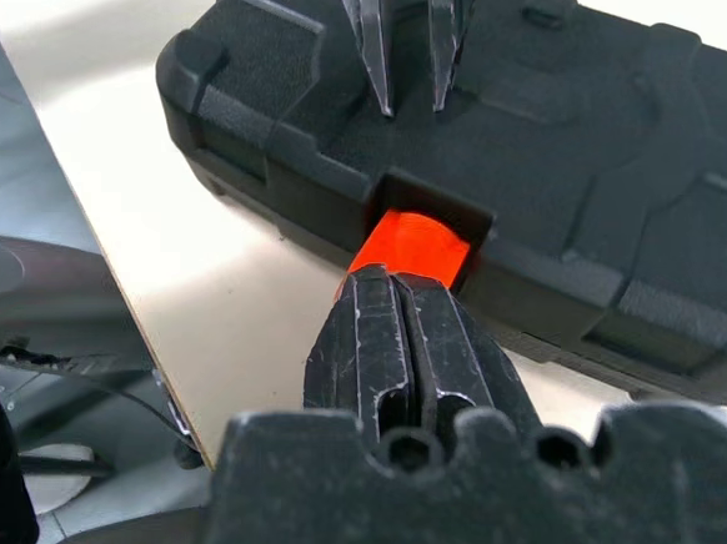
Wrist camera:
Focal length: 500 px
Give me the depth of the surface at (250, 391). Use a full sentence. Along the camera's viewing axis, the surface at (250, 391) is 18.3 cm out.
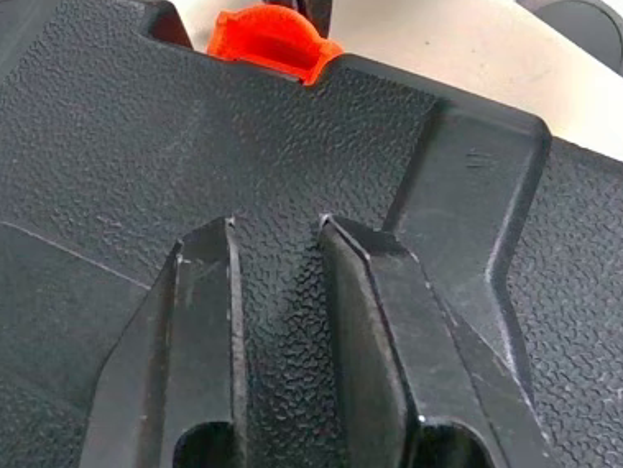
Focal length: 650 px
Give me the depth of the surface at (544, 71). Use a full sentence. Along the camera's viewing axis, the surface at (544, 71) is 19.1 cm out.
